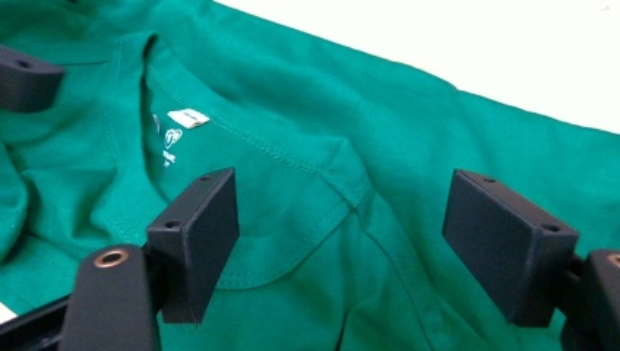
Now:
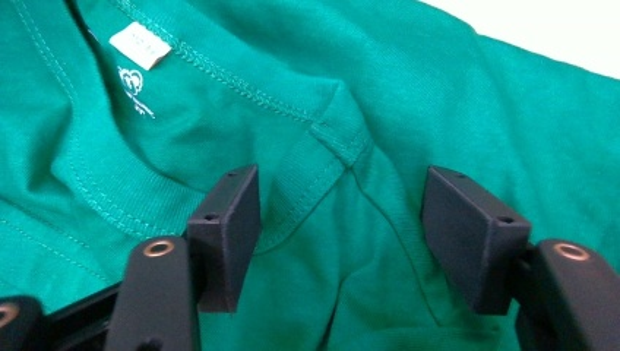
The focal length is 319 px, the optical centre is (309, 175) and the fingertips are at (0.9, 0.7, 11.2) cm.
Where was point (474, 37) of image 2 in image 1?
[455, 94]
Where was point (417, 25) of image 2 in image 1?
[404, 86]
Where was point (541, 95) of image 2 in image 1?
[516, 143]
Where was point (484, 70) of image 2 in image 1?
[464, 123]
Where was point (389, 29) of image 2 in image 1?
[380, 92]
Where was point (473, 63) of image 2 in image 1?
[453, 117]
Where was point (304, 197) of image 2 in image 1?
[313, 232]
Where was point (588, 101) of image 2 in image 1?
[558, 147]
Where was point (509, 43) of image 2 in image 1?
[486, 97]
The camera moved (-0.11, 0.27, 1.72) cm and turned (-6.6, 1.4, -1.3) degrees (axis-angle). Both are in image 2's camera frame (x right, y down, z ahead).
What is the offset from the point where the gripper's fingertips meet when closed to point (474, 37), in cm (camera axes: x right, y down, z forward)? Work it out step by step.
Same point in image 1: (455, 94)
Lens distortion: small
With the camera's turn undone = (455, 94) rotated by (6.6, -1.4, 1.3) degrees = (453, 58)
Shift in x = 453 − 474 = -21 px
Pixels from centre = 453 − 309 = 144 px
Depth = (focal length × move right − pixels from centre × move ahead) / shift = (319 × (-0.11) − 144 × 1.72) / (-21) = (-35.09 − 247.68) / (-21) = -282.77 / (-21) = 13.5 cm
Right of the camera = (x − centre x) × depth / focal length = (474 − 309) × 13.5 / 319 = 7.0 cm
Down from the camera = (y − centre y) × depth / focal length = (37 − 175) × 13.5 / 319 = -5.8 cm
Offset = (right, down, depth) − fingertips = (7.0, -5.8, 13.5) − (0.9, 0.7, 11.2) = (6.1, -6.5, 2.3) cm
Between the fingers? no
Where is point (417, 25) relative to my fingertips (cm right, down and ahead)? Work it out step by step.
Same point in image 1: (404, 86)
Lens distortion: small
With the camera's turn undone = (404, 86) rotated by (6.6, -1.4, 1.3) degrees = (402, 48)
Shift in y = 48 − 25 = 23 px
Pixels from centre = 48 − 175 = -127 px
Depth = (focal length × move down − pixels from centre × move ahead) / shift = (319 × 0.27 − (-127) × 1.72) / 23 = (86.13 − (-218.44)) / 23 = 304.57 / 23 = 13.2 cm
Right of the camera = (x − centre x) × depth / focal length = (417 − 309) × 13.2 / 319 = 4.5 cm
Down from the camera = (y − centre y) × depth / focal length = (25 − 175) × 13.2 / 319 = -6.2 cm
Offset = (right, down, depth) − fingertips = (4.5, -6.2, 13.2) − (0.9, 0.7, 11.2) = (3.6, -6.9, 2.0) cm
Between the fingers? no
